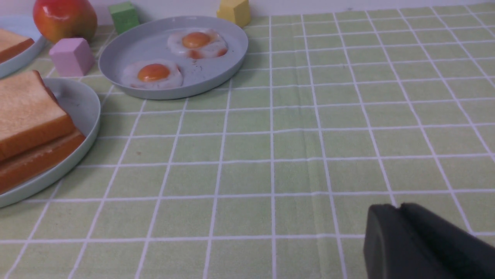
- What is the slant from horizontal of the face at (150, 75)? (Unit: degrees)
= 10
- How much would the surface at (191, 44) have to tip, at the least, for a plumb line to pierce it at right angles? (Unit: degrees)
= 8
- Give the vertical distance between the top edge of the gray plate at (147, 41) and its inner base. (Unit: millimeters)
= 16
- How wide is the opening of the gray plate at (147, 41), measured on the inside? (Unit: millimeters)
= 179
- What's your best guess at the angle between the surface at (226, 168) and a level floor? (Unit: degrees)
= 0
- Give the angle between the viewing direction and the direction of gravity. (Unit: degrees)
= 47
